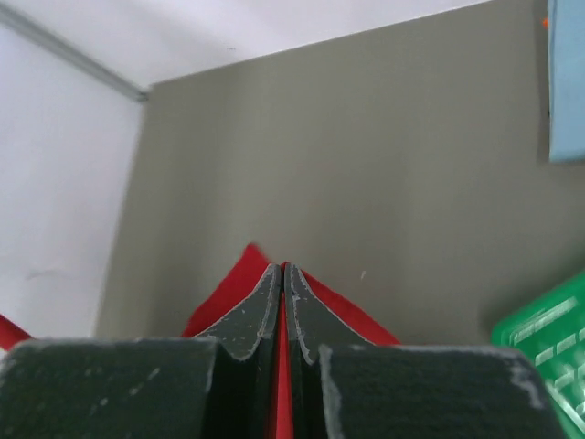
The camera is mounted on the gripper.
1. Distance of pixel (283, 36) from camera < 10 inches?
No
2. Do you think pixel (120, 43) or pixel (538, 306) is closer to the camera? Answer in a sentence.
The closer one is pixel (538, 306).
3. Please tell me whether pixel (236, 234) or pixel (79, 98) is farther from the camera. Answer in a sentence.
Pixel (79, 98) is the farther one.
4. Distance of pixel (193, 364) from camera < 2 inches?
Yes
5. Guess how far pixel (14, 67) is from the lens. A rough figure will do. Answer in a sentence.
It's about 27 inches away.
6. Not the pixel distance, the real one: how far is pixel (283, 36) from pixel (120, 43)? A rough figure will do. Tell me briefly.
Around 14 inches.
